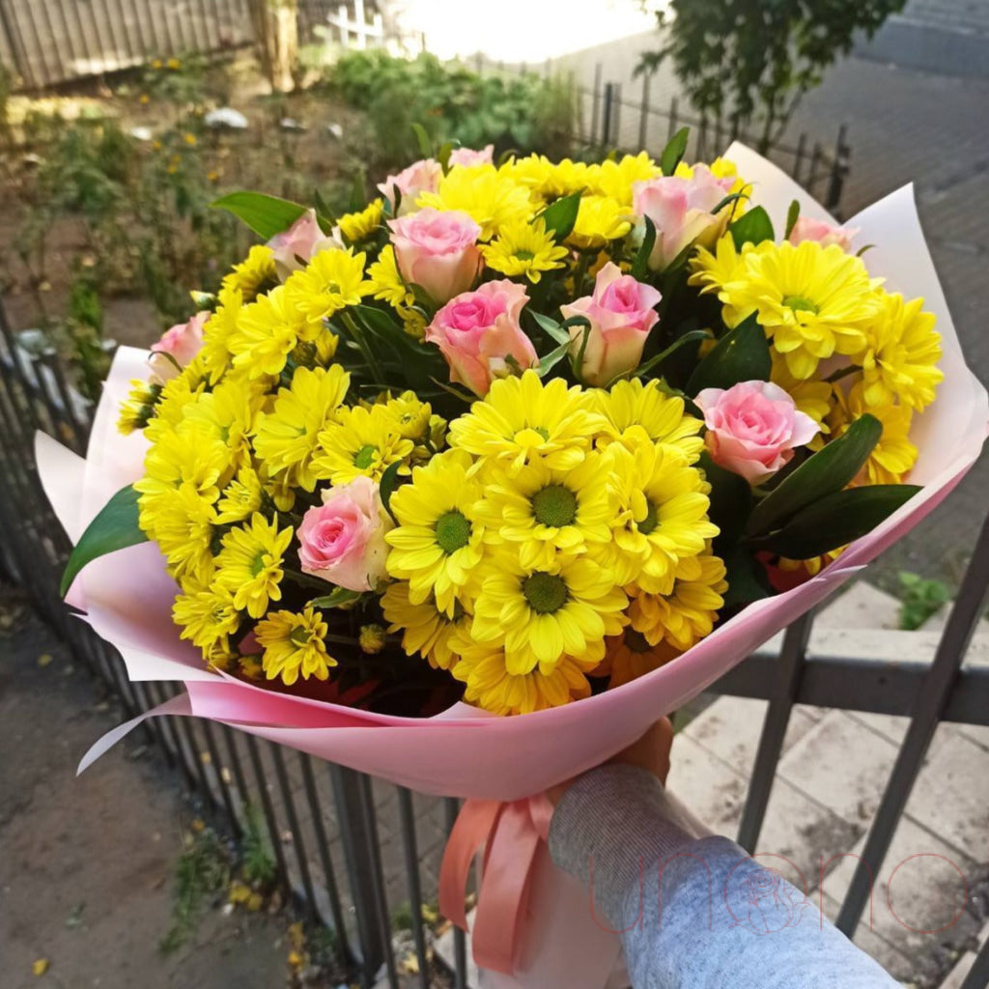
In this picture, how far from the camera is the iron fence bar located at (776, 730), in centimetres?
189.6 centimetres.
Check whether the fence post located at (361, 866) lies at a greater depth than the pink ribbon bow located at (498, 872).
yes
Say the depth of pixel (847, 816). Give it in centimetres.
Looks like 284.5 centimetres.
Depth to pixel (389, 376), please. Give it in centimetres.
Somewhere near 163.8 centimetres.
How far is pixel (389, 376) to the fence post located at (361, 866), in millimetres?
I'd say 1098 millimetres.
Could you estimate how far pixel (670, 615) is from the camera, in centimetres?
148.8 centimetres.
